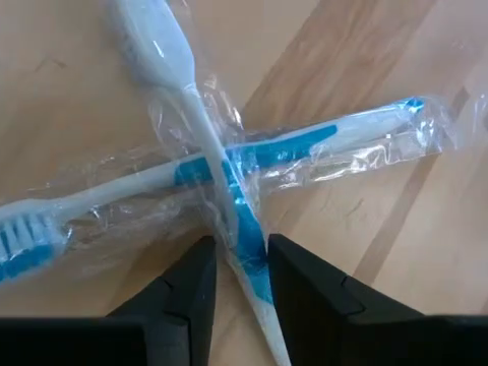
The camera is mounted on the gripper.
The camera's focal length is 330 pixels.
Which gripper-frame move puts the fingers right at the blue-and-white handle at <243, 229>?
left: 0.001 meters, up: 0.007 meters, back: 0.003 meters
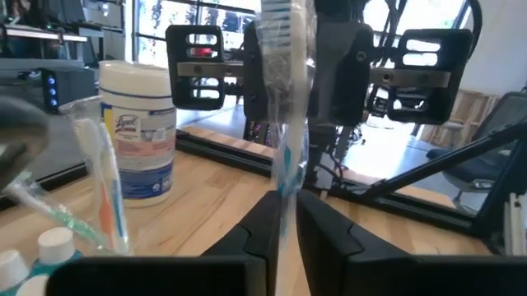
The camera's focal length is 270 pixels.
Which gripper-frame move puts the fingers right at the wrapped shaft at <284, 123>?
left: 0.003 meters, up: 0.030 meters, forward: 0.003 meters
